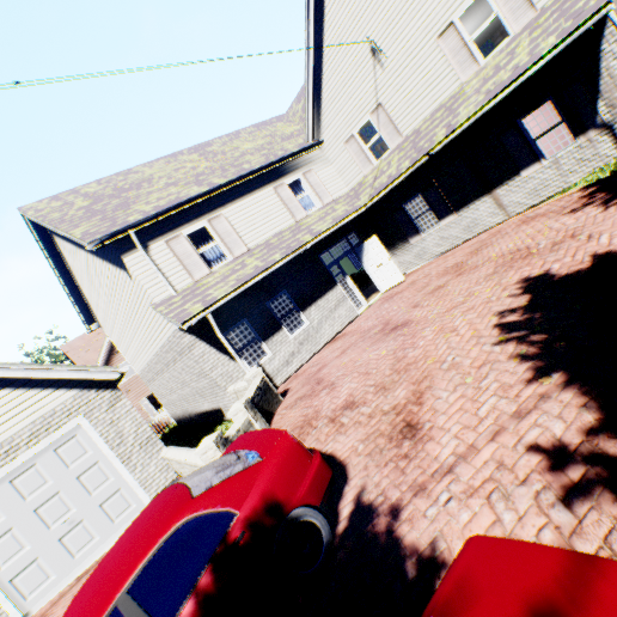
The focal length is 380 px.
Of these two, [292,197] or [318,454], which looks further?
[292,197]

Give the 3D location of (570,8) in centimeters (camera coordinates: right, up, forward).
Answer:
(624, 711, 944)

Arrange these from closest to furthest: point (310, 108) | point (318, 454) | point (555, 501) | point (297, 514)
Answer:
point (555, 501) → point (297, 514) → point (318, 454) → point (310, 108)

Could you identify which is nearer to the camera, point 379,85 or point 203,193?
point 203,193

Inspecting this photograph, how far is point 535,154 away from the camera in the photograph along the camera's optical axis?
12.0 metres

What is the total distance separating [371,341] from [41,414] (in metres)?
8.63

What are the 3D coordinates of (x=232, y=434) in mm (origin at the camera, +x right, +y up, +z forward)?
(-1456, -2426, 7241)

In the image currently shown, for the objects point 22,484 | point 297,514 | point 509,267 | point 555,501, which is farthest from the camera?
point 22,484

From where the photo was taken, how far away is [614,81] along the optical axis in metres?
10.1

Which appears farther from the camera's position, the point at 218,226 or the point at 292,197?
the point at 292,197

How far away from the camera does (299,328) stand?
14.5 metres

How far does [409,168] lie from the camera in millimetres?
13618

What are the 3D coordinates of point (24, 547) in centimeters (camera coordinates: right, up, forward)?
(-668, -562, 873)

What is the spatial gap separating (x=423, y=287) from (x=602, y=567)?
11327mm

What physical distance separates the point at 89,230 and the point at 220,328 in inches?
199

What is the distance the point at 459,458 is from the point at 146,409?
36505 millimetres

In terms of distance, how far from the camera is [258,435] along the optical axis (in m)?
4.81

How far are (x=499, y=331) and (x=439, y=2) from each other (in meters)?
11.3

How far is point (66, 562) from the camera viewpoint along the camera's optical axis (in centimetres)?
901

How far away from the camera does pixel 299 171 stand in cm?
1632

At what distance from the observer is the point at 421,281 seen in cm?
1358

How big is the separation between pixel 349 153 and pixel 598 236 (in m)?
11.8

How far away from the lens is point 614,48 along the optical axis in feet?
32.1
